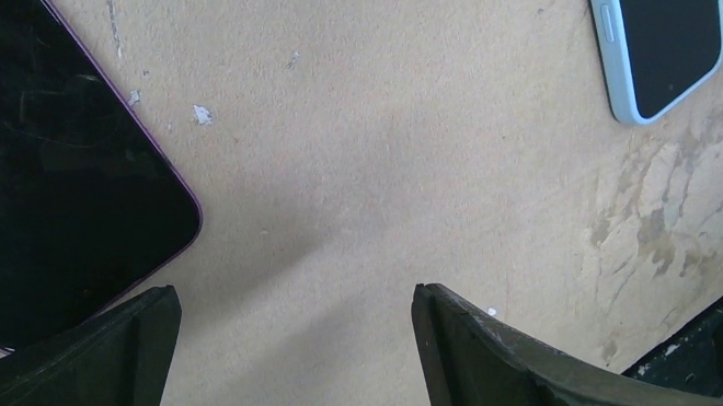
**Can you confirm the purple phone at pixel (23, 200) lies to the right of the end effector? Answer in JSON.**
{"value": false}

**How far ahead of the fingertips, in the direction they point, is the light blue case at pixel (627, 109)? I need it in cm. Answer in JSON.**
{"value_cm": 10.7}

**On which side, left or right, of the fingers is the light blue case at pixel (627, 109)? Answer in JSON.**
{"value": "right"}

